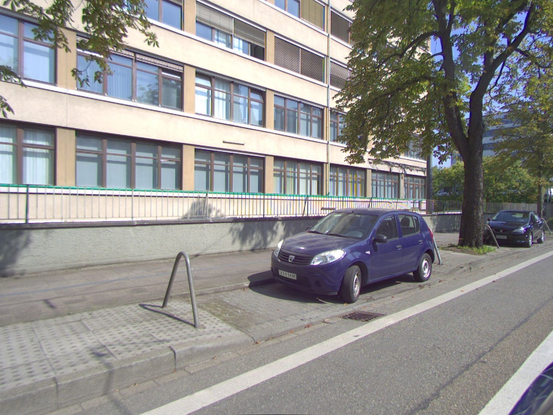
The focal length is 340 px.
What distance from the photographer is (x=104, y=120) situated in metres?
15.8

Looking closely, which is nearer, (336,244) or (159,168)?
(336,244)

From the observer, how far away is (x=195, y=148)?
64.1ft

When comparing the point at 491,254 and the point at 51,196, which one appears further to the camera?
the point at 51,196

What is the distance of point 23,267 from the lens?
6.59m

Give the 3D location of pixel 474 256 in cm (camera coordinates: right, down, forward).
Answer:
(570, 134, 991)

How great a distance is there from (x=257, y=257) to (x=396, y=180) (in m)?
27.8

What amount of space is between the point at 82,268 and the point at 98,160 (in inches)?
415

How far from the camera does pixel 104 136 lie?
16.1 metres

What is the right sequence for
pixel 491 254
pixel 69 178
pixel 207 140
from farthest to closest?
pixel 207 140, pixel 69 178, pixel 491 254

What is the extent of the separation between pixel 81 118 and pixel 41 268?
415 inches

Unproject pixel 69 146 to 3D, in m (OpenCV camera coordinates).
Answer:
(-9.06, -2.55, 14.96)

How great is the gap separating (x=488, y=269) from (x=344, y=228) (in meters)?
4.70

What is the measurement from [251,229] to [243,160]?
12.1 m

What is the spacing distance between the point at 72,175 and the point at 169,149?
499 cm

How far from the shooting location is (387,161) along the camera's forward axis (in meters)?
32.1

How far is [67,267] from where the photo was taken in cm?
708

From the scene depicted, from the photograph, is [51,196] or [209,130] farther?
[209,130]

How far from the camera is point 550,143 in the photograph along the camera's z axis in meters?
18.6

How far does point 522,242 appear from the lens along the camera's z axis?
48.0 ft

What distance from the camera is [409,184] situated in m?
34.8

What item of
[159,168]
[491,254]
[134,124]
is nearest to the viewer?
[491,254]

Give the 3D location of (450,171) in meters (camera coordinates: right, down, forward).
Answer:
(25.47, -5.09, 50.30)
